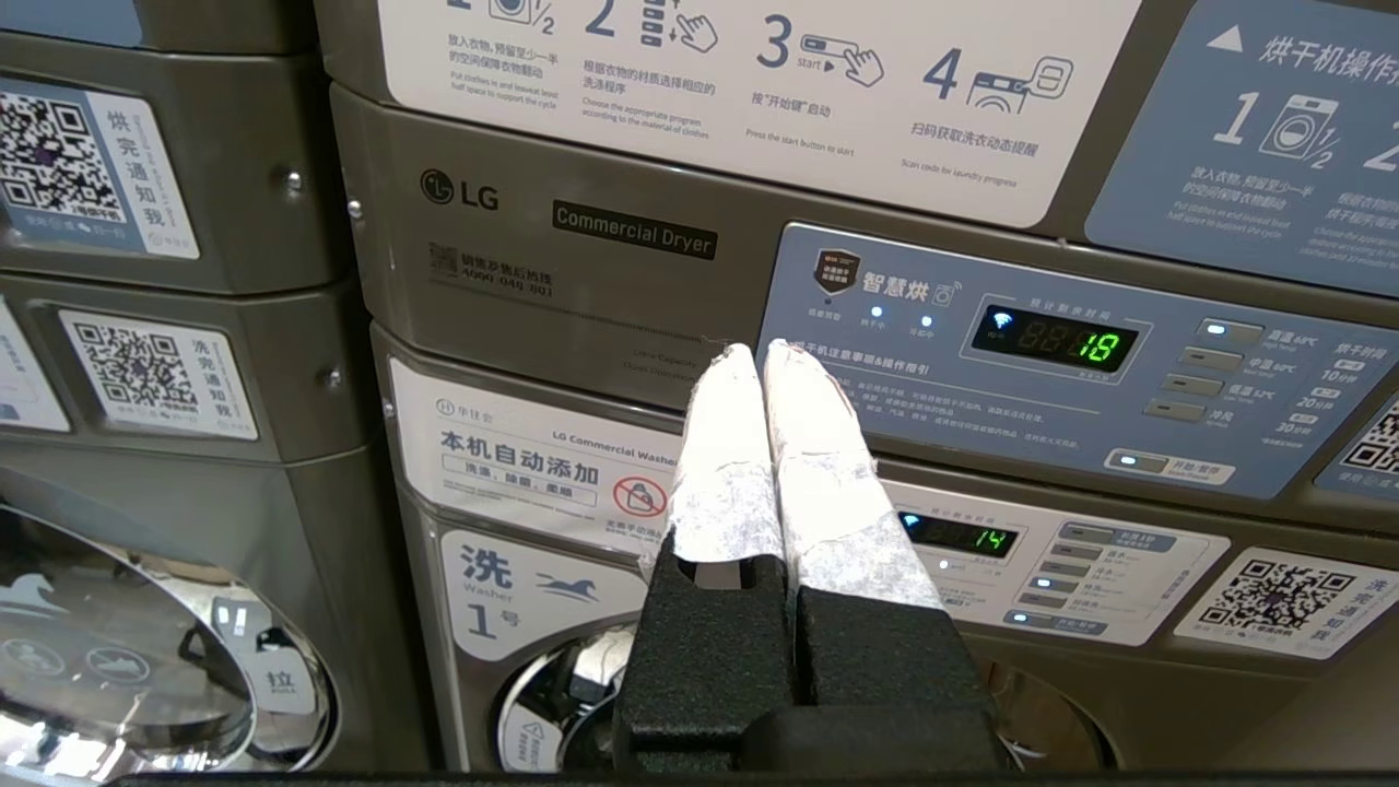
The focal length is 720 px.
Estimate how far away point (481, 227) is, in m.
0.33
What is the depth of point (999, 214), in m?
0.29
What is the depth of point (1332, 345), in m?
0.31
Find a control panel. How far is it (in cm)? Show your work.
Pixel: (1071, 360)
Edge pixels: (764, 315), (1343, 420)
Apparent size = sqrt((1343 - 764)^2 + (420 - 315)^2) = 588 px
Physical size ≈ 27.9 cm
Distance from the camera = focal length * physical size / apparent size = 720 * 27.9 / 588 = 34.2 cm
